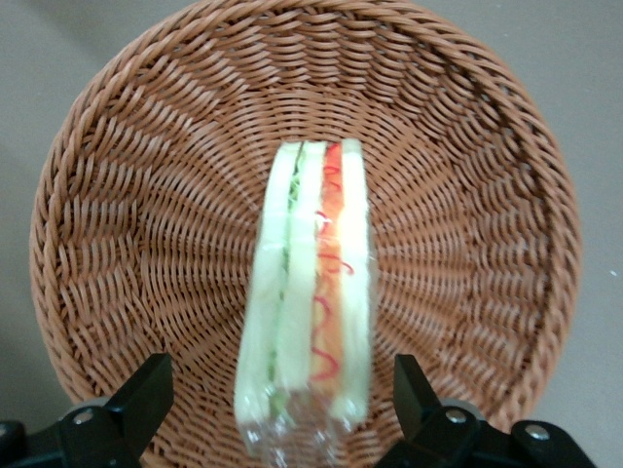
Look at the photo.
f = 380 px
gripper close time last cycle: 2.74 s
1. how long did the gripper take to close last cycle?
2.74 s
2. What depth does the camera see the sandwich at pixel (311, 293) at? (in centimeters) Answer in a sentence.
The image puts the sandwich at pixel (311, 293) at a depth of 15.2 centimeters.
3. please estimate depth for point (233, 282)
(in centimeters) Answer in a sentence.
The z-distance from the camera to point (233, 282) is 24.2 centimeters.
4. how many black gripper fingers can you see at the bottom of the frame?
two
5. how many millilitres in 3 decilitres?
300 ml
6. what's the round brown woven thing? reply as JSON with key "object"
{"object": "wicker basket"}
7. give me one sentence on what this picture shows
A sandwich in clear plastic wrap lies in a round wicker basket on a grey surface, with two black gripper fingers at the bottom edge.
